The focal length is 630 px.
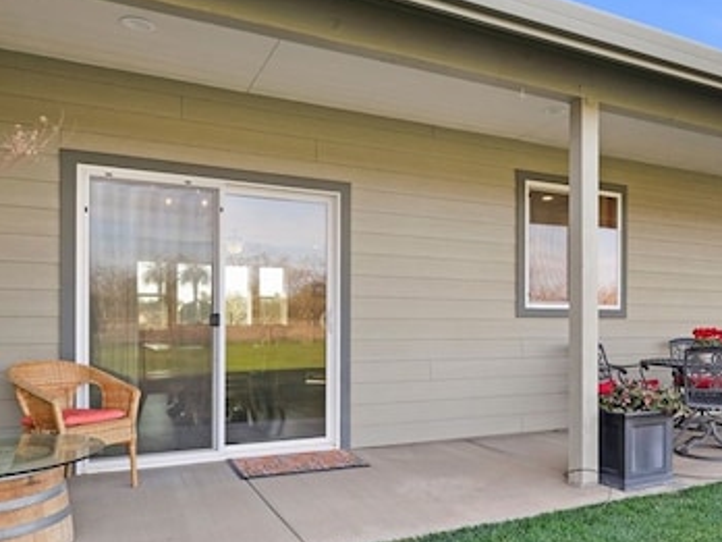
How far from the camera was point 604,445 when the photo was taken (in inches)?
152

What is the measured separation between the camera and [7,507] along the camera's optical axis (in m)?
2.90

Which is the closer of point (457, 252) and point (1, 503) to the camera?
point (1, 503)

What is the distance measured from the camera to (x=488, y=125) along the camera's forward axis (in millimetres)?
5407

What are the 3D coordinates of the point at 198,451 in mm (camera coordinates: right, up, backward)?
(-1149, -1321, -4721)

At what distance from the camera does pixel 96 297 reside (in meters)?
4.60

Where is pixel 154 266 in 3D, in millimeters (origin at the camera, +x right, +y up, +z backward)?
(-1401, 9, -4729)

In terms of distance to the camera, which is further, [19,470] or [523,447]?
[523,447]

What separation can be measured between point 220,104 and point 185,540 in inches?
121

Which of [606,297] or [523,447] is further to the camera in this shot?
[606,297]

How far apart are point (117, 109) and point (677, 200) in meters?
5.36

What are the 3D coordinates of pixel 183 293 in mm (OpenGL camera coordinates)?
(-1226, -181, -4773)

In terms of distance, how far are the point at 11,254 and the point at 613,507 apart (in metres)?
4.01

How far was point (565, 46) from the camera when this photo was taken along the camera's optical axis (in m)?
3.52

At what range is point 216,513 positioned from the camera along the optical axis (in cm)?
350

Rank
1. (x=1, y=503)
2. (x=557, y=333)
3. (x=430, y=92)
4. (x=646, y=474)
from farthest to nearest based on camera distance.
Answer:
(x=557, y=333) > (x=430, y=92) > (x=646, y=474) > (x=1, y=503)

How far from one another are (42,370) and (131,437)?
2.30 ft

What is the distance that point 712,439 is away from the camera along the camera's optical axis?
4.89 m

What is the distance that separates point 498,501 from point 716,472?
170 centimetres

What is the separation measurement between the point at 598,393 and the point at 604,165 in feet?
9.95

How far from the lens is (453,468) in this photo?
437 centimetres

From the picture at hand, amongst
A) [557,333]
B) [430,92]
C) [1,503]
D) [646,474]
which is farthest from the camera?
[557,333]

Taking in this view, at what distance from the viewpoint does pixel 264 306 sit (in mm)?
4970
